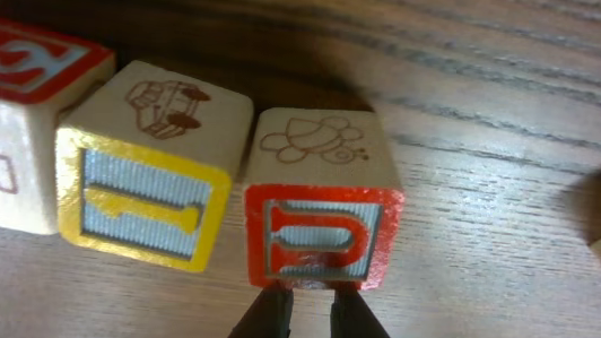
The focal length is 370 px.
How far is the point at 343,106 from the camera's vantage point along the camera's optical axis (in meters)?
0.091

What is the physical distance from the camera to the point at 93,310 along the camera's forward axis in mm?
143

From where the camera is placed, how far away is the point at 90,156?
0.211 feet

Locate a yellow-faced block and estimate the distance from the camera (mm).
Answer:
[155,174], 66 mm

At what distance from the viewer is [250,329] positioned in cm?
6.7

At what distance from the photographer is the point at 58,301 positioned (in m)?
0.140

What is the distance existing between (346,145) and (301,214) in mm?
18

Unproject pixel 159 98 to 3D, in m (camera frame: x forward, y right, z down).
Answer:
(0.075, -0.029, -0.014)

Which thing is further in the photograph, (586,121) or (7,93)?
(586,121)

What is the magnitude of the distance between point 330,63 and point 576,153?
0.072 m

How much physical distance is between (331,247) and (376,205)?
0.53 inches

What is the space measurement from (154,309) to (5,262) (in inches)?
2.06

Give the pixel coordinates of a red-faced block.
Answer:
[323, 236]

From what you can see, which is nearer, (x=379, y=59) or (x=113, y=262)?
(x=379, y=59)

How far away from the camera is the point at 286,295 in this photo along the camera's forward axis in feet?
0.287

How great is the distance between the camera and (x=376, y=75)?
3.39 inches

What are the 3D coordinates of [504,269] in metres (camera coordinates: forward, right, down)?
(0.125, 0.070, 0.035)

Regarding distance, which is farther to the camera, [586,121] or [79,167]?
[586,121]

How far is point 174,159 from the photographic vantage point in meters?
0.064
